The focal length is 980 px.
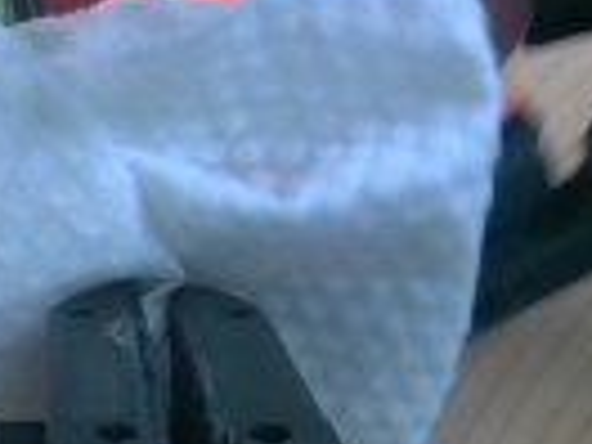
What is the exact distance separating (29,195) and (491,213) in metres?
0.049

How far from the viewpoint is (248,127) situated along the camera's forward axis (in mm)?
94

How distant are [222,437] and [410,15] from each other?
41mm

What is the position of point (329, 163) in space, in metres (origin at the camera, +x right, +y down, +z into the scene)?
(0.003, -0.005, 0.093)

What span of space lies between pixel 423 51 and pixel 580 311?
178 mm

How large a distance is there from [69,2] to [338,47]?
1.54 inches

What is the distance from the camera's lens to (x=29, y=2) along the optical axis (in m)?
0.114

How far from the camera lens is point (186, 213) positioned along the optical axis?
3.63 inches

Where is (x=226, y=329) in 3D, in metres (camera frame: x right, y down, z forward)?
(-0.006, 0.010, 0.090)

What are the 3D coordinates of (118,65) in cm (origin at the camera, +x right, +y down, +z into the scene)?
(-1.7, -1.5, 9.4)

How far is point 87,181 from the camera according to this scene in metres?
0.092

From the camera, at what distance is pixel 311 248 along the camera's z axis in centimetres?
9.2

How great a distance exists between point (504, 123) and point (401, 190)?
0.067ft

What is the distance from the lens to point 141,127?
9.4 centimetres

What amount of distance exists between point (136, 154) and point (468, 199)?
0.099 feet

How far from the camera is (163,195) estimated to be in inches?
3.64

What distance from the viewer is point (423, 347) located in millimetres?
98

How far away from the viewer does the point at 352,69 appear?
0.305 ft
